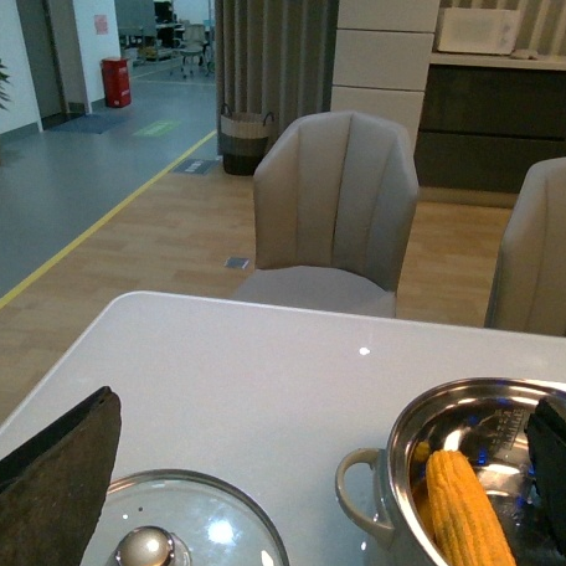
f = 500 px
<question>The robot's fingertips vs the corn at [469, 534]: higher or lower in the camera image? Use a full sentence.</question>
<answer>In the camera image, the robot's fingertips appear higher than the corn at [469, 534].</answer>
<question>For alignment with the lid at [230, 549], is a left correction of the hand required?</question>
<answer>yep</answer>
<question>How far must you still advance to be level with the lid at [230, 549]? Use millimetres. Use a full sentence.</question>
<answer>The forward distance from the fingertips along the gripper's axis to the lid at [230, 549] is 198mm.</answer>
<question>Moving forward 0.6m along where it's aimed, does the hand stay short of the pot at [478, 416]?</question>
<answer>nope</answer>
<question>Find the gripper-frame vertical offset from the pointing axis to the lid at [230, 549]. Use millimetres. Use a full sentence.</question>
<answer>In the tool frame, the vertical correction needed to align with the lid at [230, 549] is 345mm down.</answer>
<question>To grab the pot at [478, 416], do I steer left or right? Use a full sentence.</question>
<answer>The lateral correction needed for the pot at [478, 416] is to the right.</answer>
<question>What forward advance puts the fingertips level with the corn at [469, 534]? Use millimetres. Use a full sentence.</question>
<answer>The remaining forward travel before the fingers are even with the corn at [469, 534] is 135mm.</answer>
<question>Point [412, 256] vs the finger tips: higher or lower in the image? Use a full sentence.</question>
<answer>In the image, point [412, 256] appears higher than the finger tips.</answer>
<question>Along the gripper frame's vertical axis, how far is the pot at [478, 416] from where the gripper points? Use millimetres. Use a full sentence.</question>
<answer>The up/down move of the end effector in its own frame that lines it up with the pot at [478, 416] is 235mm down.</answer>
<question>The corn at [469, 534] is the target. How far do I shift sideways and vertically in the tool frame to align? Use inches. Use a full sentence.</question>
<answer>Aligning the claw with the corn at [469, 534] in the tool frame takes 4.8in to the right and 9.2in down.</answer>
